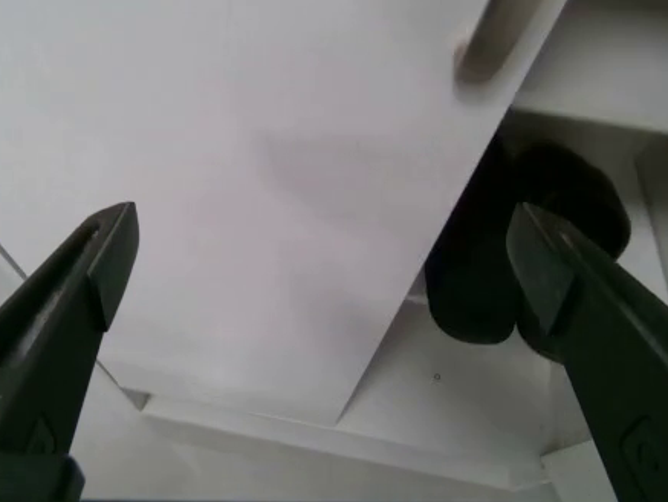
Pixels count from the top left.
the black slippers @ (476, 283) camera distance (centimeters): 38.1
nearer the camera, the point at (531, 458) or the point at (508, 291): point at (508, 291)
the point at (416, 343) z distance from camera (centimeters): 56.8
